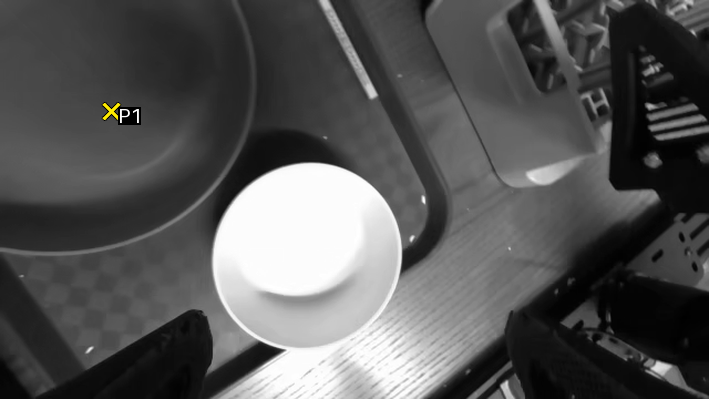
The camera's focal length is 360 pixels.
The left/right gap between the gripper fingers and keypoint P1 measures 162mm left.
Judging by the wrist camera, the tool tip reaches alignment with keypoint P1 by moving up.
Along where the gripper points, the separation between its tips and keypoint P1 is 165mm.
